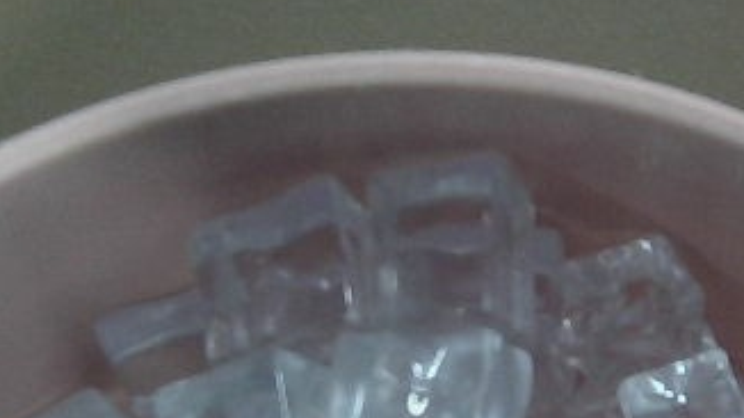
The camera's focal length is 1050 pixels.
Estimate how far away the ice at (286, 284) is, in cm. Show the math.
Physical size ≈ 2.1 cm
Edges: (271, 199), (297, 345)
Size in the image = sqrt((297 - 271)^2 + (345 - 199)^2) = 148 px
Distance = focal length * physical size / size in the image = 1050 * 2.1 / 148 = 14.9 cm
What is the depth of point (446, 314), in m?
0.151
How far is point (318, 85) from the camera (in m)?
0.111
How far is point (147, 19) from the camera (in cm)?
20.0
